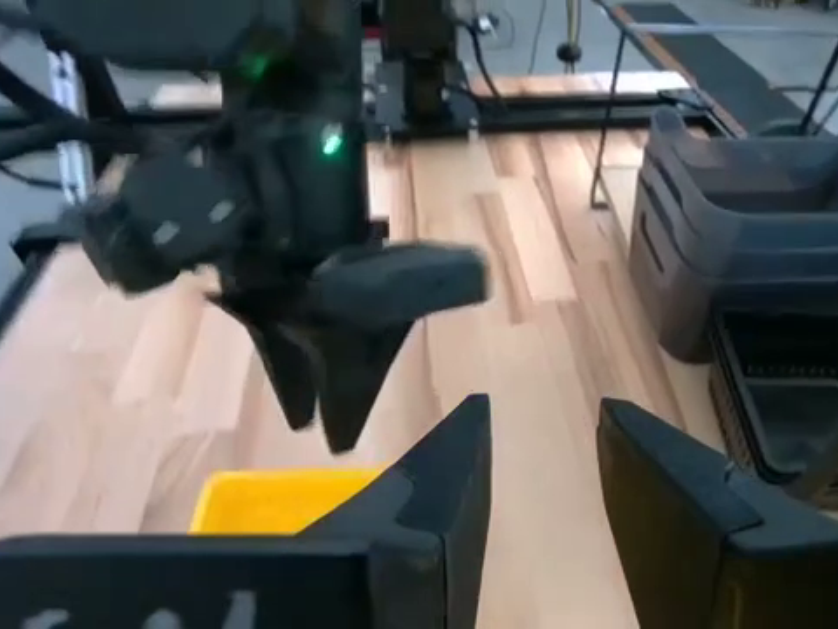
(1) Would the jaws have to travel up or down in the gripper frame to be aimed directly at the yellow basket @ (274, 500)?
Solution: down
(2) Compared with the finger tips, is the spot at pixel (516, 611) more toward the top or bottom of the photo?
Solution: bottom
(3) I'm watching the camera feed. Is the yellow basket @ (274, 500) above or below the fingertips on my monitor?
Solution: below
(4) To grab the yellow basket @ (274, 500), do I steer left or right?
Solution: left
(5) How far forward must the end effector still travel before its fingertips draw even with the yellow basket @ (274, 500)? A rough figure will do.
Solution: about 0.15 m
